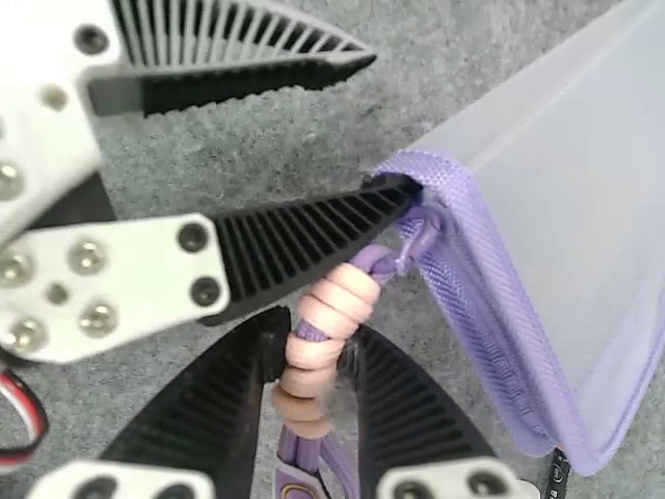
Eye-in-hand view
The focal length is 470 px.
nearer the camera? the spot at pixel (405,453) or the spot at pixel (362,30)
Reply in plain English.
Should be the spot at pixel (405,453).
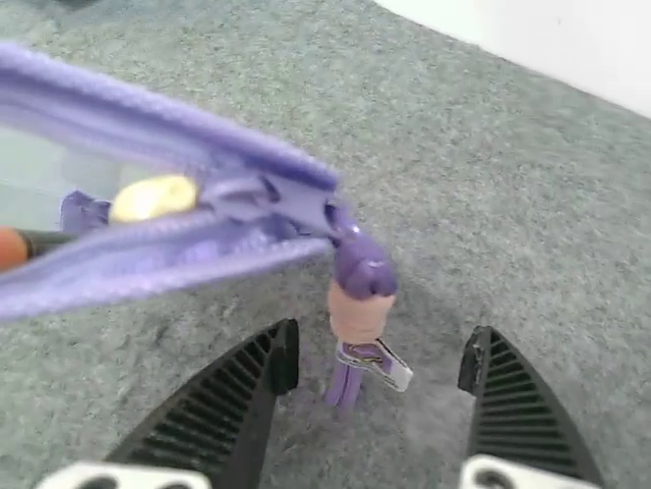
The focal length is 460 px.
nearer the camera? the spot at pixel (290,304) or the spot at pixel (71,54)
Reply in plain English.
Should be the spot at pixel (290,304).
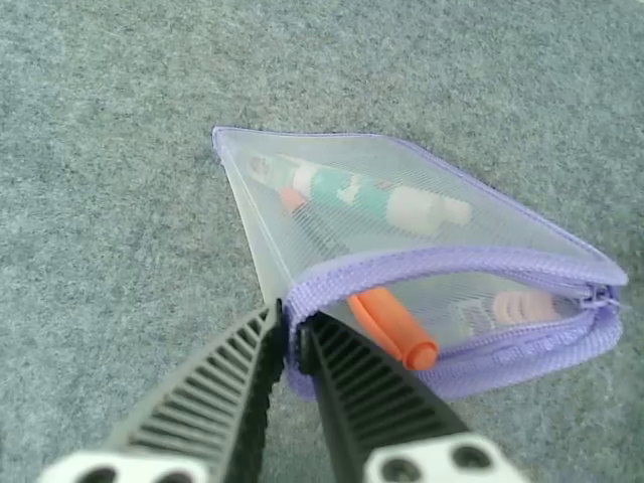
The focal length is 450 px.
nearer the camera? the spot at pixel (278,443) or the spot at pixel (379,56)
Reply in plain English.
Should be the spot at pixel (278,443).
